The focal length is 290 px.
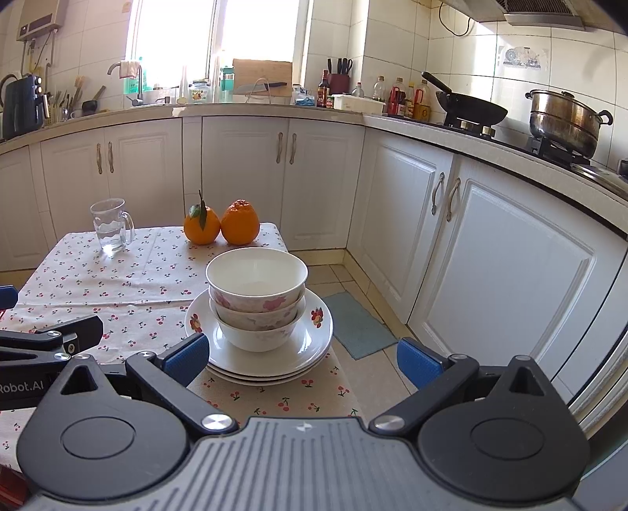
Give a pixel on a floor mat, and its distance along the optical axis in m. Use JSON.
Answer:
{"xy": [357, 326], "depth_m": 1.236}

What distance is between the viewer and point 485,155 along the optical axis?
0.606 m

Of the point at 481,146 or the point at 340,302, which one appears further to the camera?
the point at 340,302

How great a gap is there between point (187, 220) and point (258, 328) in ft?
1.198

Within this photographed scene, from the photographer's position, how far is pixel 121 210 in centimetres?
50.1

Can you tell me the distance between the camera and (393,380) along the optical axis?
993 mm

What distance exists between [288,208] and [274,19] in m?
1.259

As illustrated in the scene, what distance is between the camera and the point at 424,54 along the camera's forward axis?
4.310 ft

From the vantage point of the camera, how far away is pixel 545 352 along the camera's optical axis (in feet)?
1.667

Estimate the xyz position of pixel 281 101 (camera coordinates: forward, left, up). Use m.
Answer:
(1.459, 0.130, 0.953)

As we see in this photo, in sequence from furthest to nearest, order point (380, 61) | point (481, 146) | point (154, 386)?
point (380, 61)
point (481, 146)
point (154, 386)

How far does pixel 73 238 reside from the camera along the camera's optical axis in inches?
21.83

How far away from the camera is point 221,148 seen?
1167mm

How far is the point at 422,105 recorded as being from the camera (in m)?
1.401

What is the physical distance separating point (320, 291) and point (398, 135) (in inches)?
31.75

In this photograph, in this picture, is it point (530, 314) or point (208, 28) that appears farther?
point (208, 28)

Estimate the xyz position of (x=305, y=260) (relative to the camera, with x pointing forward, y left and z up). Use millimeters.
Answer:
(1595, -8, 52)

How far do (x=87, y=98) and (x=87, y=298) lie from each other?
1.590 m
